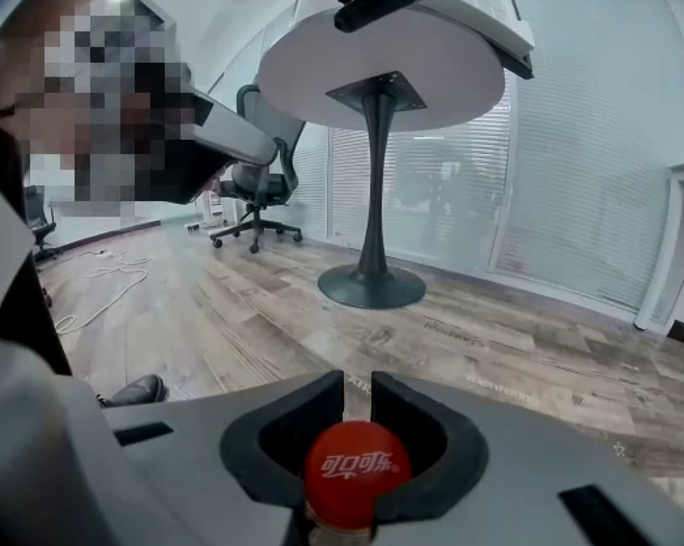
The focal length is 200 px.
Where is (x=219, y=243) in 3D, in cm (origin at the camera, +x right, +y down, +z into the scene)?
(-87.2, -20.9, 129.1)

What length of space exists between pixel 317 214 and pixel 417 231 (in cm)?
74.8

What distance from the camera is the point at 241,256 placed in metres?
1.089

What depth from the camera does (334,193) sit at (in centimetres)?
126.2

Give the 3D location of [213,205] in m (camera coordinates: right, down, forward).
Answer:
(-1.704, -0.891, 2.341)

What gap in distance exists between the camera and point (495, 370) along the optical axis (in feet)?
1.091

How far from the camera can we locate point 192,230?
2005mm

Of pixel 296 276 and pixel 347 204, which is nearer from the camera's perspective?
pixel 296 276

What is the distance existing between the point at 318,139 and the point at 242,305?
1203 millimetres

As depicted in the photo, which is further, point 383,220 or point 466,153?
point 383,220

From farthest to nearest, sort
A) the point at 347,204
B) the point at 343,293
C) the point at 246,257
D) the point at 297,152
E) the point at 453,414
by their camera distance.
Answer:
the point at 297,152 > the point at 347,204 > the point at 246,257 > the point at 343,293 > the point at 453,414

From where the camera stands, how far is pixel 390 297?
63.3 centimetres

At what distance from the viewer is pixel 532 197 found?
1.935 feet

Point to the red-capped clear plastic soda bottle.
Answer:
(353,466)

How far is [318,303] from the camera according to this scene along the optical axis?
24.35 inches

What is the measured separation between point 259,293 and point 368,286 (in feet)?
1.255

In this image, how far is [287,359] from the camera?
1.299ft

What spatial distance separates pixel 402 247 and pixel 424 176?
39.4 centimetres
